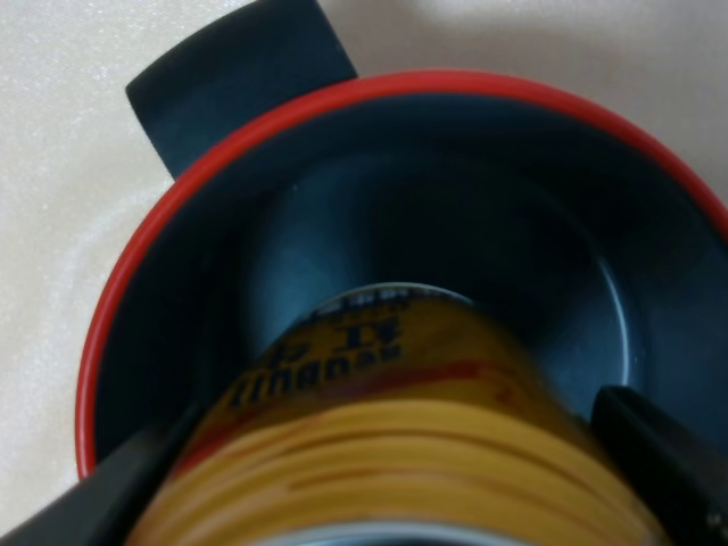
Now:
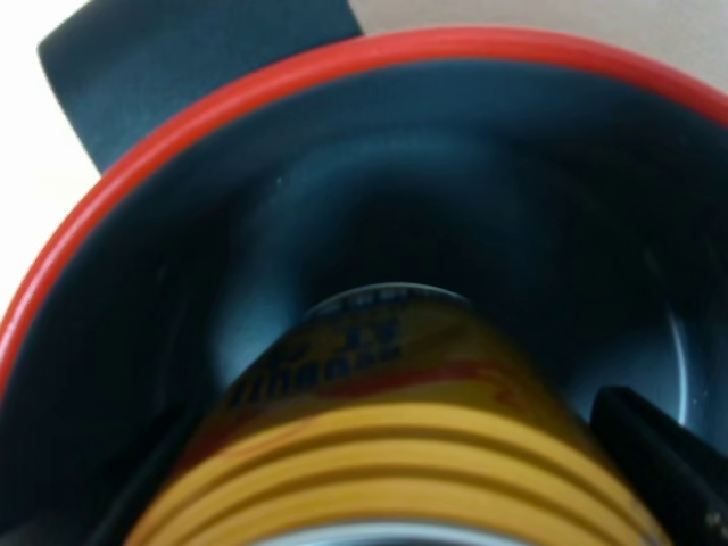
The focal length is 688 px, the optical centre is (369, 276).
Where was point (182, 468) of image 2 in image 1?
on the gripper
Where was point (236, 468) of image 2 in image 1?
moved
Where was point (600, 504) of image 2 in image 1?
on the gripper
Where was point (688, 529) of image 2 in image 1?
on the gripper
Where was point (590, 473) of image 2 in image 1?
on the gripper
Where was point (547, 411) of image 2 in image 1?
on the gripper
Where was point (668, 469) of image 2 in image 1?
on the gripper
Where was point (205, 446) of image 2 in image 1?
on the gripper
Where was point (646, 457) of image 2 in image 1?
on the gripper
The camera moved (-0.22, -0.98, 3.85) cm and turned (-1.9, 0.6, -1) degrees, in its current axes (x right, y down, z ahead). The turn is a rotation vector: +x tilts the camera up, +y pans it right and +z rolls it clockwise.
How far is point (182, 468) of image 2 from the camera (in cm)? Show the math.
In image 1: it moves with the camera, so can't triangulate
Depth: about 9.2 cm
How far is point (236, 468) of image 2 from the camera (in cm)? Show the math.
In image 1: it moved, so can't triangulate
Depth: about 8.3 cm
